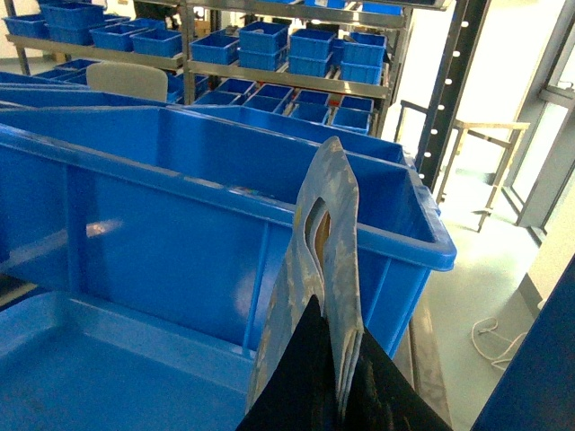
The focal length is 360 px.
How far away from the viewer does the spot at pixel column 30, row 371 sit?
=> It's about 306 millimetres away.
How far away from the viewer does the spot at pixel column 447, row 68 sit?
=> It's about 639 millimetres away.
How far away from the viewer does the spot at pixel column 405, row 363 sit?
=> It's about 374 millimetres away.
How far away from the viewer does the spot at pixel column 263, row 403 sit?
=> It's about 62 millimetres away.
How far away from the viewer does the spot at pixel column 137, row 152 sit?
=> It's about 624 millimetres away.
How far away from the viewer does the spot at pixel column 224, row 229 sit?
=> It's about 294 millimetres away.
